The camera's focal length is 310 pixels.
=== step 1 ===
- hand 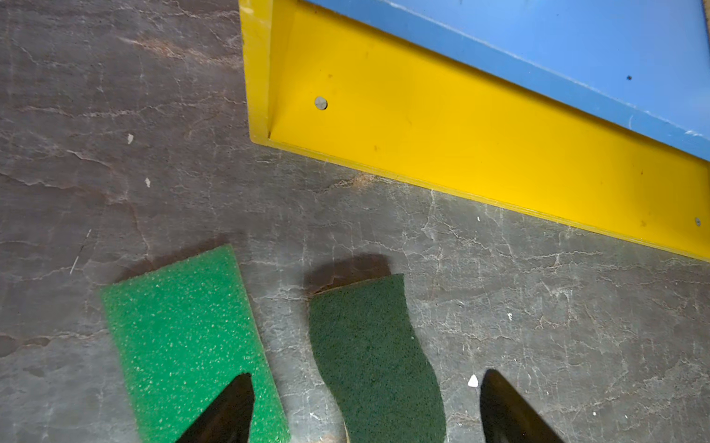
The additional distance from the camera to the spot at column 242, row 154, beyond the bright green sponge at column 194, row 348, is 42 millimeters.
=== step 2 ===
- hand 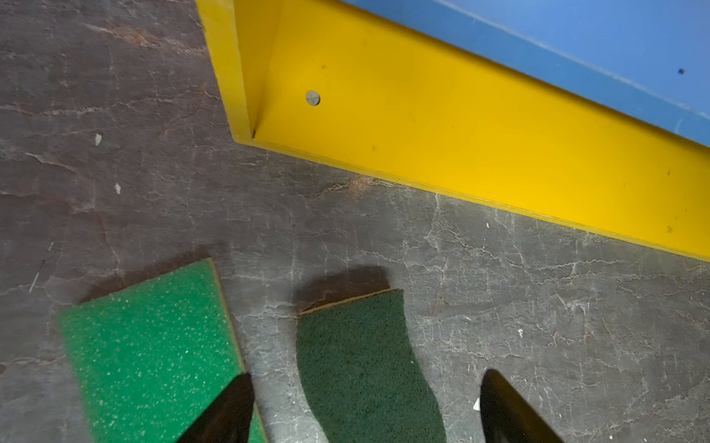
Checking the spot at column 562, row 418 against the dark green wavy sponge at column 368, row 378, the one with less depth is the dark green wavy sponge at column 368, row 378.
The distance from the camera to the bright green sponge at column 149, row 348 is 164 millimeters.
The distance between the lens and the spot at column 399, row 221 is 227 millimeters.
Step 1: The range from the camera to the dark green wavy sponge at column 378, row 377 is 202 millimeters.
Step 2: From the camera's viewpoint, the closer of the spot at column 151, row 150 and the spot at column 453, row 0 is the spot at column 453, row 0.
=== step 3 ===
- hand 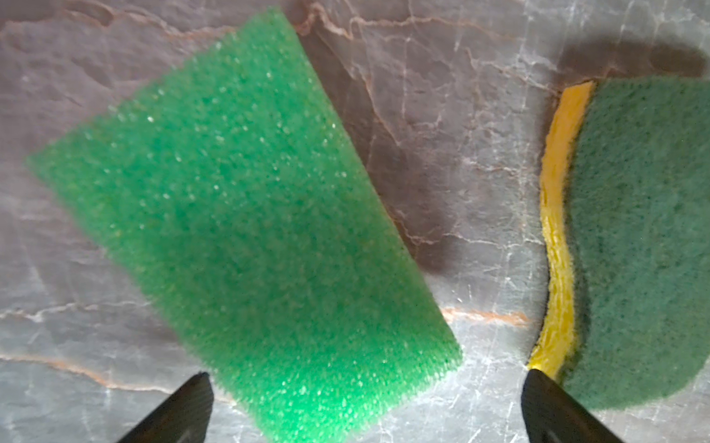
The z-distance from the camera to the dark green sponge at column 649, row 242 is 102 millimeters.
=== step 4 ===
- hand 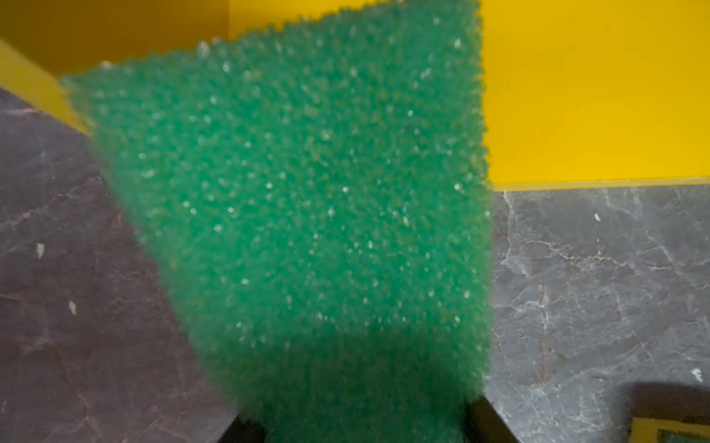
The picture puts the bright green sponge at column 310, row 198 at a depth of 62 millimeters.
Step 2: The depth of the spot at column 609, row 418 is 252 millimeters.
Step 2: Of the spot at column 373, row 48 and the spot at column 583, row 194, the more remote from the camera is the spot at column 583, row 194.
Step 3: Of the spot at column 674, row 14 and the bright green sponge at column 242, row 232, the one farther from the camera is the spot at column 674, row 14.
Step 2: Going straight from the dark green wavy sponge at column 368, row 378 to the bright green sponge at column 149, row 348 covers 115 millimeters.
